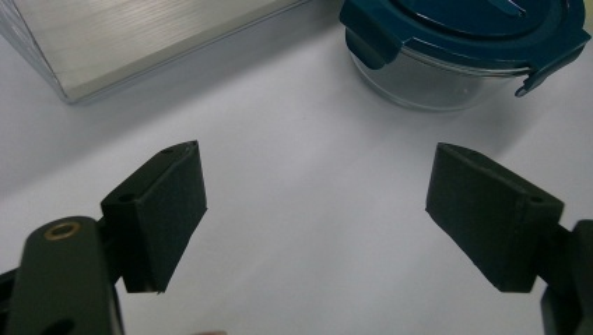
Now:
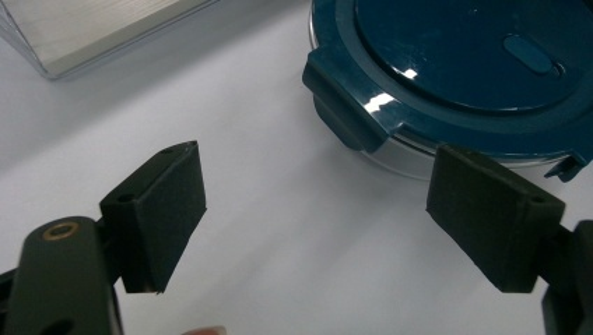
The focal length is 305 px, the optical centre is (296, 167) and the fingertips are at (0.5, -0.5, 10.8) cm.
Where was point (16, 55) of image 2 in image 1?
[40, 79]
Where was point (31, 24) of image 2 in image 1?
[56, 52]
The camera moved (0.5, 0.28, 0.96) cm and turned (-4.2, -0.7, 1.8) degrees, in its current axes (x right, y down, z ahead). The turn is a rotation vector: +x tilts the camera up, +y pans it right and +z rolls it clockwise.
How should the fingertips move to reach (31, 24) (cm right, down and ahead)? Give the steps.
Match in image 1: (56, 52)
Lens distortion: small
Corrected for the turn = (56, 52) rotated by (4.2, 0.7, -1.8) degrees = (51, 35)
Parallax in x = 51 − 31 = 20 px
Pixels from centre = 51 − 296 = -245 px
Depth = (focal length × move right − pixels from centre × move ahead) ÷ parallax = (305 × 0.5 − (-245) × 0.96) ÷ 20 = (152.5 − (-235.2)) ÷ 20 = 387.7 ÷ 20 = 19.4 cm
Right of the camera ≈ -17.0 cm
Down from the camera ≈ -9.2 cm
Offset = (right, down, depth) − fingertips = (-17.0, -9.2, 19.4) − (0.5, -0.5, 10.8) = (-17.5, -8.7, 8.6) cm
Would the fingertips close on that exact spot? no
